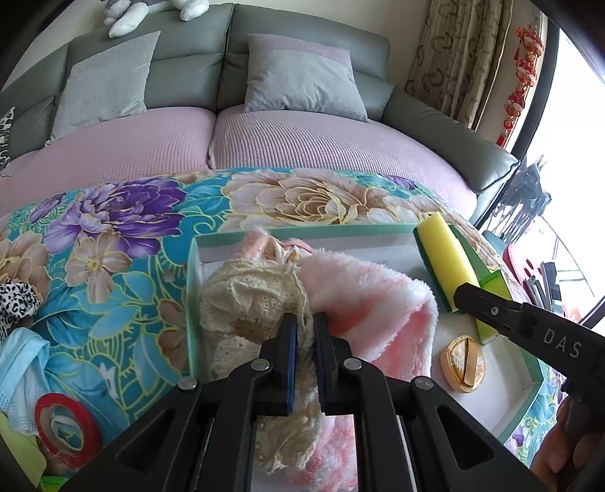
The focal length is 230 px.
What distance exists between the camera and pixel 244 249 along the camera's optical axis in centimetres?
14.2

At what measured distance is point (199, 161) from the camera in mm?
360

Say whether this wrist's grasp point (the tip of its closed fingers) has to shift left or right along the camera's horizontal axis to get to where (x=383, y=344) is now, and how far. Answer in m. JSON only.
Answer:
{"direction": "right", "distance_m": 0.038}

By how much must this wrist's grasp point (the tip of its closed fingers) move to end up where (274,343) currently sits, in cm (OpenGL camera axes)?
(-1.1, -0.1, 3.5)

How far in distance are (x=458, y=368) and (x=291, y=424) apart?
131 mm

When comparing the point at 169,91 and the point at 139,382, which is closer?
the point at 139,382

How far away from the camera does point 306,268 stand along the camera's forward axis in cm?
13.7

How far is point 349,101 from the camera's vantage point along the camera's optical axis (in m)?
0.612

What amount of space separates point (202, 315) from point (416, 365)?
129 mm

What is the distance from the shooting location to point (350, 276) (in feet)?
0.397

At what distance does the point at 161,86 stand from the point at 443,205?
0.887 metres

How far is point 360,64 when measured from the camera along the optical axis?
0.750m

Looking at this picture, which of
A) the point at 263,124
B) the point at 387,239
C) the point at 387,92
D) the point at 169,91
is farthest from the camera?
the point at 387,92

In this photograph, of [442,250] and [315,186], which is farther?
[315,186]

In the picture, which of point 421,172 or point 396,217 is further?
point 421,172

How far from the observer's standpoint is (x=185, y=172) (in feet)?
0.913

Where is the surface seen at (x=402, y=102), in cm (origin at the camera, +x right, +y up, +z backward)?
(46.2, 72.1, -80.5)

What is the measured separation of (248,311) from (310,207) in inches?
6.71

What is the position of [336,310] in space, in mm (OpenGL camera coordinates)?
(18, -26, -117)

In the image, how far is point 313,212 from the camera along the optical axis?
255 millimetres

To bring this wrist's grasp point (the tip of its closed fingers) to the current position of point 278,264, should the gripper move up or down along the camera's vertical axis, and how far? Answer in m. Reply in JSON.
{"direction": "up", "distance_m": 0.033}

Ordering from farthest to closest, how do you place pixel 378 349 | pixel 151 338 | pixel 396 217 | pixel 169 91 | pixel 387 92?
pixel 387 92, pixel 169 91, pixel 396 217, pixel 151 338, pixel 378 349

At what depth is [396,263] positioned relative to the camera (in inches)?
8.65

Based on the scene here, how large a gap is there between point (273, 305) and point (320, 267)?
0.035m

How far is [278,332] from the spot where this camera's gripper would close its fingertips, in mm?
31

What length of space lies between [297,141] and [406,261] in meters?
0.319

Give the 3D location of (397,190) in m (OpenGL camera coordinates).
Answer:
(0.154, 0.112, -0.339)
